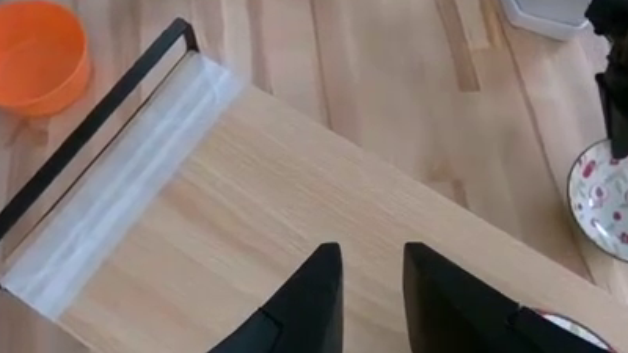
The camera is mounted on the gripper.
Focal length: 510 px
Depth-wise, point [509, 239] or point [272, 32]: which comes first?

Point [509, 239].

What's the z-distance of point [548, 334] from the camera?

Roughly 0.067 meters.

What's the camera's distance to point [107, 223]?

Roughly 0.326 meters.

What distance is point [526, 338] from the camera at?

Roughly 0.066 meters.

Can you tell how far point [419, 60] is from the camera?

Roughly 0.549 meters.

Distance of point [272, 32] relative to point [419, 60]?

Roughly 0.162 meters.

